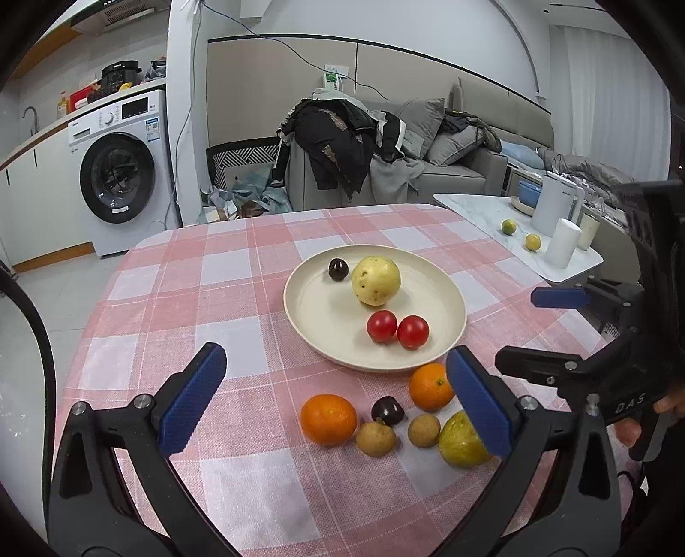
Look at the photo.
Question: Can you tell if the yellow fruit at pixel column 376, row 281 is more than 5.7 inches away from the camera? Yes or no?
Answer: Yes

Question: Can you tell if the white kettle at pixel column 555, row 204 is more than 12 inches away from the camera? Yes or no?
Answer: Yes

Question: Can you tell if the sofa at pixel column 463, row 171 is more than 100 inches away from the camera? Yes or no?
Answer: No

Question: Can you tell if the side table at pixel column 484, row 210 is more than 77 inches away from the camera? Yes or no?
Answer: No

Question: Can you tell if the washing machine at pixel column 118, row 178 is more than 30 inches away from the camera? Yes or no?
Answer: Yes

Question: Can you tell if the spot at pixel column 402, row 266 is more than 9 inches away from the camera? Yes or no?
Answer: Yes

